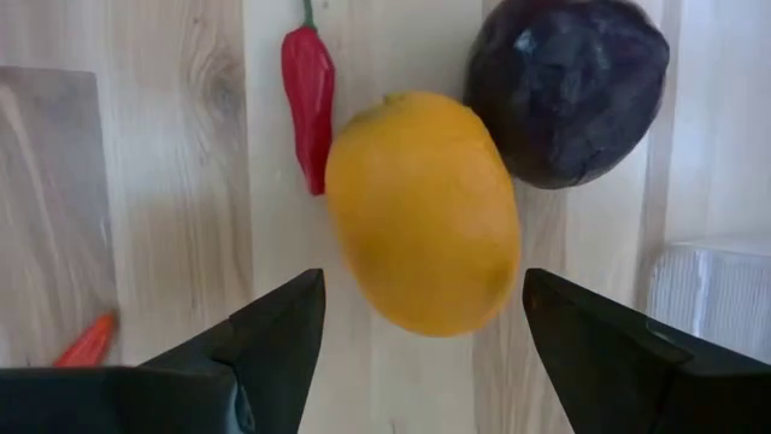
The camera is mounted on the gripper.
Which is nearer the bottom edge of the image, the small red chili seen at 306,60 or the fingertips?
the fingertips
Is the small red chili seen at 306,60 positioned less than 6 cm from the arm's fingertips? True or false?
false
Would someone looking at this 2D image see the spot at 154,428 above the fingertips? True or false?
false
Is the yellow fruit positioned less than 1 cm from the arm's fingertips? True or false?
false
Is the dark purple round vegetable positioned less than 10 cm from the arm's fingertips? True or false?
true
